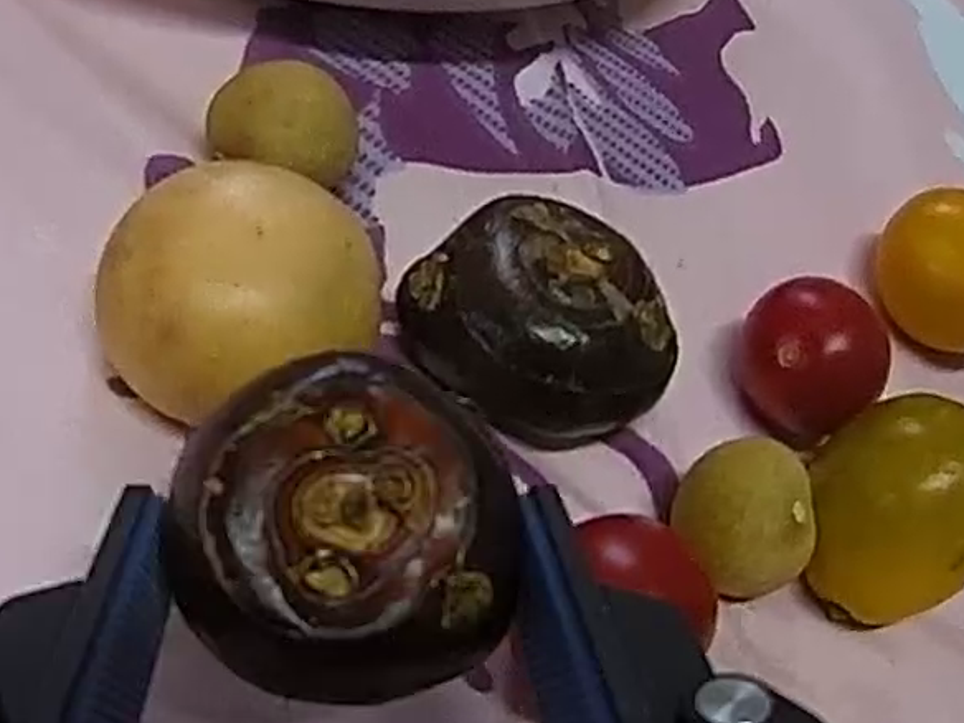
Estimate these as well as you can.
**Question:** Looking at the picture, what's the actual width of the dark fruit at [339, 532]?
a. 7.4 cm b. 3.9 cm
**Answer:** b. 3.9 cm

**Question:** Straight-line distance, the dark chestnut at [542, 316] to the dark fruit at [339, 532]?
a. 1.6 cm b. 3.3 cm c. 7.0 cm d. 0.8 cm
**Answer:** c. 7.0 cm

**Question:** what depth is the dark chestnut at [542, 316] at
a. 16.2 cm b. 54.1 cm c. 29.6 cm
**Answer:** a. 16.2 cm

